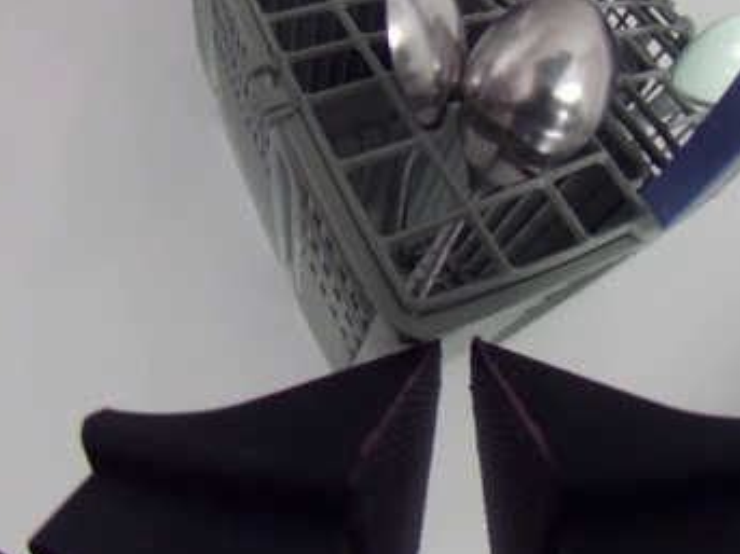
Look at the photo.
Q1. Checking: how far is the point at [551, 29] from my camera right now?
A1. Estimated at 0.072 meters.

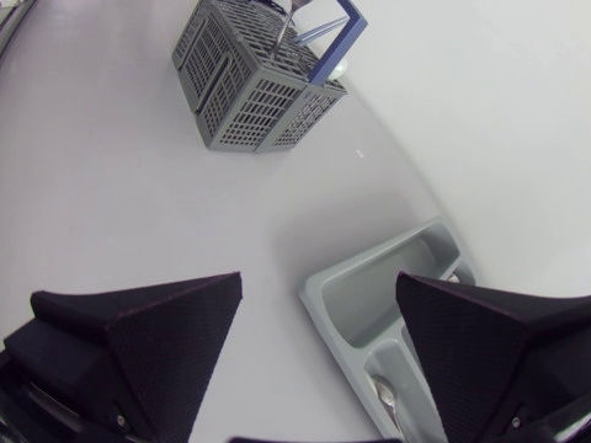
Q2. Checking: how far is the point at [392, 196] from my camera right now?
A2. Estimated at 0.523 meters.

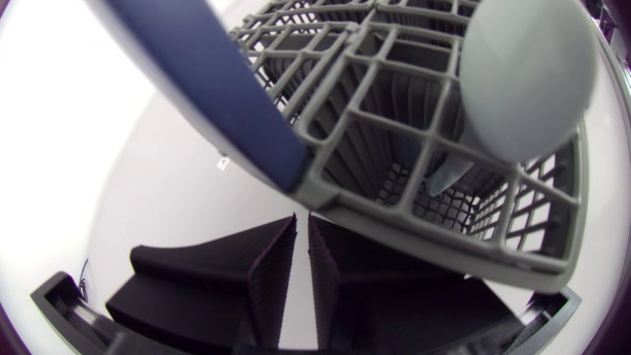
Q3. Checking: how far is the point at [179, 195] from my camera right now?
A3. Estimated at 0.249 meters.

